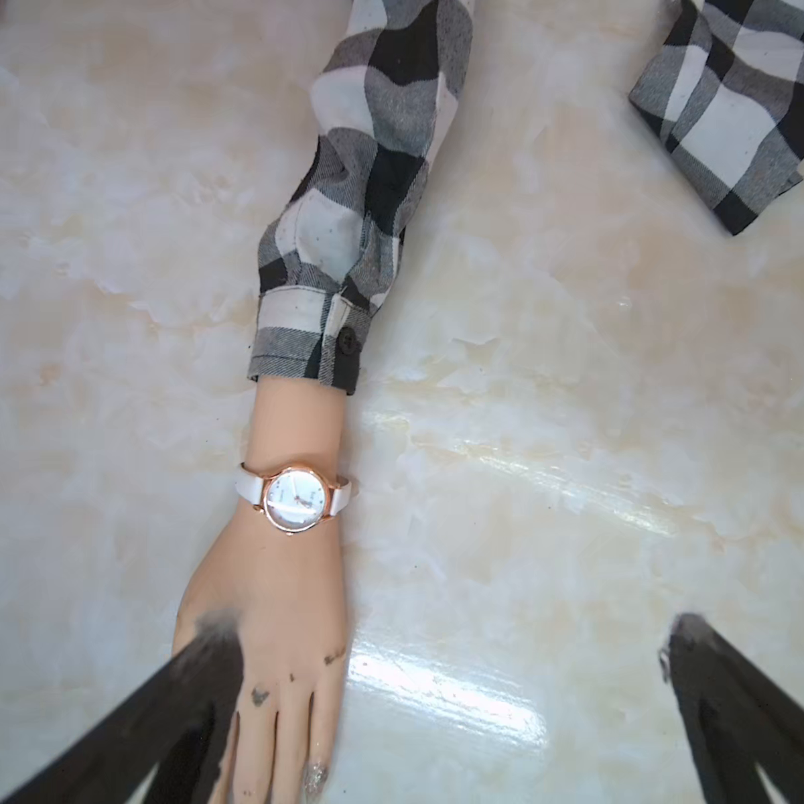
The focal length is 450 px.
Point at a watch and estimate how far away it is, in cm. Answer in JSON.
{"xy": [295, 500], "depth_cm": 22.2}
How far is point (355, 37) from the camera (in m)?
0.220
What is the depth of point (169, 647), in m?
0.248
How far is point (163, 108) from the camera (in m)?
0.279
